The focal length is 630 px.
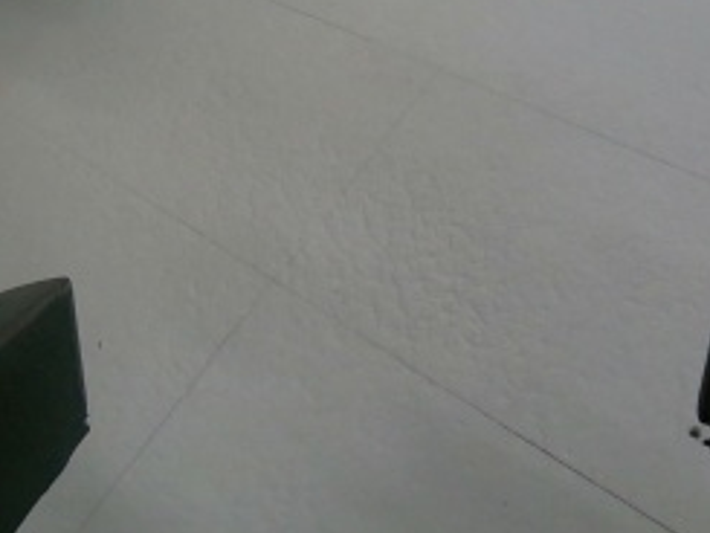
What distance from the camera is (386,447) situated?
6.43 inches

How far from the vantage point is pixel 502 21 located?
22.0 cm

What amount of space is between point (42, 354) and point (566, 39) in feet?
0.641

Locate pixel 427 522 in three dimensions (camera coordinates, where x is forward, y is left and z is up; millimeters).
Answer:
(155, -18, -63)

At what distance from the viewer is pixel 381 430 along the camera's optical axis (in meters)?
0.165

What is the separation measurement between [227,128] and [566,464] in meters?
0.148

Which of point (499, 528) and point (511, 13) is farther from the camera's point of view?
point (511, 13)

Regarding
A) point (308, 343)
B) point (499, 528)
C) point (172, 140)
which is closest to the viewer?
point (499, 528)

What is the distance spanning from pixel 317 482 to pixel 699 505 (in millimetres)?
91

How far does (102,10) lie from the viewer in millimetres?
249

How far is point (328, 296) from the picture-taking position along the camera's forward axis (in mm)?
184

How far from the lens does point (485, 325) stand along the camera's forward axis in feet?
0.572

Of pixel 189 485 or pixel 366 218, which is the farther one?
pixel 366 218

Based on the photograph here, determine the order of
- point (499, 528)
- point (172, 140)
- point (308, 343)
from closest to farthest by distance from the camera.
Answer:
point (499, 528) → point (308, 343) → point (172, 140)

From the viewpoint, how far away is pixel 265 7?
0.238m

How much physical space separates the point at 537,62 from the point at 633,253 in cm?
7.4

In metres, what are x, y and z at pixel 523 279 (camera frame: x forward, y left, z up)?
(0.179, -0.047, -0.004)

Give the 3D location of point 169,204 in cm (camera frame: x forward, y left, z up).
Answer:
(20.4, 6.1, 2.0)

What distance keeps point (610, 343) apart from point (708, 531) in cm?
4.8

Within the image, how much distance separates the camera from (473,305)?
17.7 cm

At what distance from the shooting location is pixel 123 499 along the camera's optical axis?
0.166 meters
